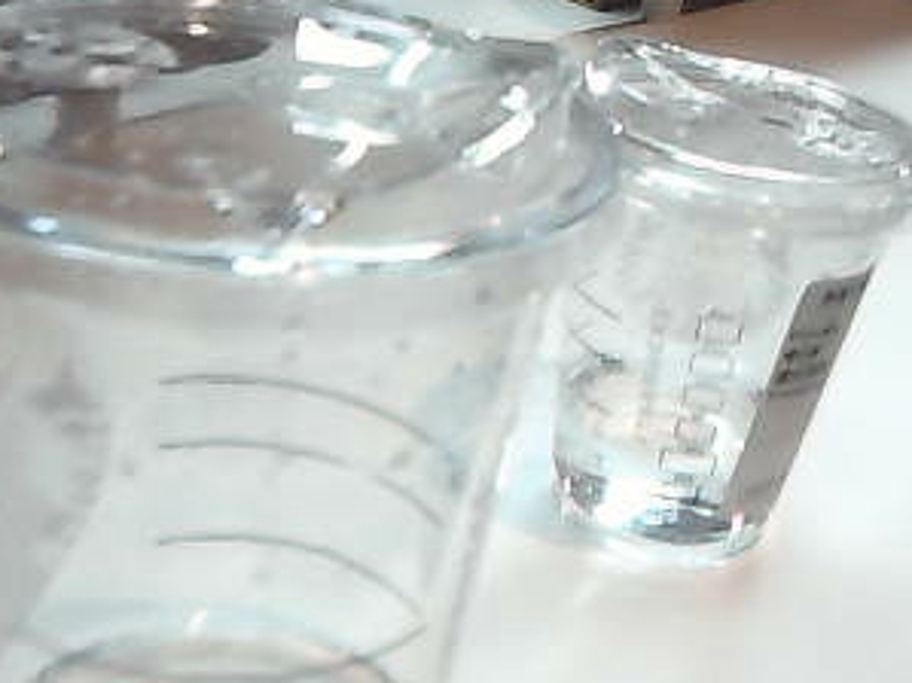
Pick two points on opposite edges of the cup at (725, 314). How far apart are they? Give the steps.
Actual size ≈ 12.7 cm
Edge pixels: (673, 555), (779, 70)
Apparent size = √((779 - 673)² + (555 - 70)²) = 496 px
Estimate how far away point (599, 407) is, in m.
0.351
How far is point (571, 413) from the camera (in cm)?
36.1
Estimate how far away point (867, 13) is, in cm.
95.9
